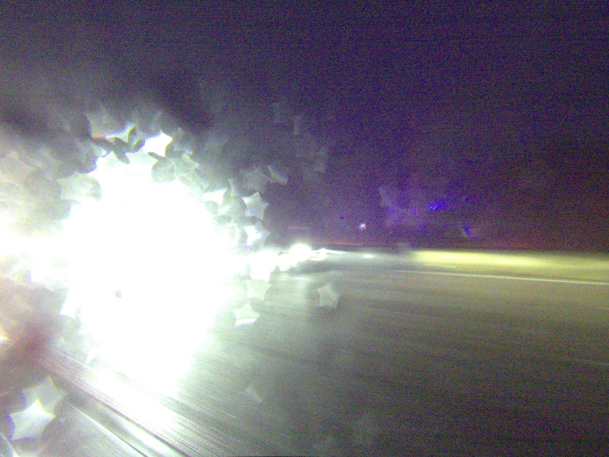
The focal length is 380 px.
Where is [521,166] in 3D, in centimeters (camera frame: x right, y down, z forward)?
(1271, -354, 2338)

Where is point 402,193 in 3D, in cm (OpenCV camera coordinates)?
(694, -242, 2774)

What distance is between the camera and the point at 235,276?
41.6 feet

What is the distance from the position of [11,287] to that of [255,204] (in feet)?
181

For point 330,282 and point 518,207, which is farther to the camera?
point 518,207

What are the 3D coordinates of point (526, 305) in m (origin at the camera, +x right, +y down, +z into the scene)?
(4.23, 1.44, 7.62)

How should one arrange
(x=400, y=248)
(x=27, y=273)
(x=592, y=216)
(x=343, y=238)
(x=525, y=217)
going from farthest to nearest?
(x=592, y=216), (x=343, y=238), (x=400, y=248), (x=525, y=217), (x=27, y=273)

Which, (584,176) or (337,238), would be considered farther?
(584,176)

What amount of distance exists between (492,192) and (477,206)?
3.78ft

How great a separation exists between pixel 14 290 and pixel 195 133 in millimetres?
10719

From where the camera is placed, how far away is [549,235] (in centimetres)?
2270

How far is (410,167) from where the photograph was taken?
75.1m

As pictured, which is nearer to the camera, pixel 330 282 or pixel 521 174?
pixel 330 282

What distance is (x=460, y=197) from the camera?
25403 mm

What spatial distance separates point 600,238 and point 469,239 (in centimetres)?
1602

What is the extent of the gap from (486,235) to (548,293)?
55.1 feet

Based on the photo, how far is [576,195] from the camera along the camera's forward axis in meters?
34.3

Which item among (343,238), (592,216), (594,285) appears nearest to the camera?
(594,285)

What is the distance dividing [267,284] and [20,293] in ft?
20.9

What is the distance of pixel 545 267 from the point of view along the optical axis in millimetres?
12033

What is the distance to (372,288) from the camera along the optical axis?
9.70m

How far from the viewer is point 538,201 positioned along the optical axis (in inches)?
905

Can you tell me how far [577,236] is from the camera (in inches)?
1340
